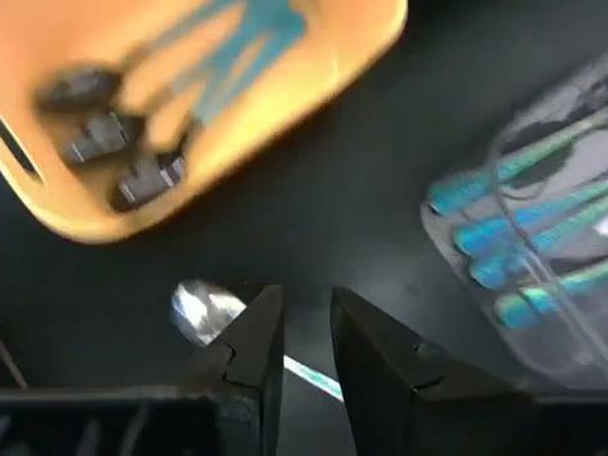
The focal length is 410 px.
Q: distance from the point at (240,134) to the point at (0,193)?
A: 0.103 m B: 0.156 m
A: B
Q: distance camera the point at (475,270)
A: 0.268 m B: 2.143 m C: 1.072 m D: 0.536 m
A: A
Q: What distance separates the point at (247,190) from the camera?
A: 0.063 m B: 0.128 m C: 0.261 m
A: C
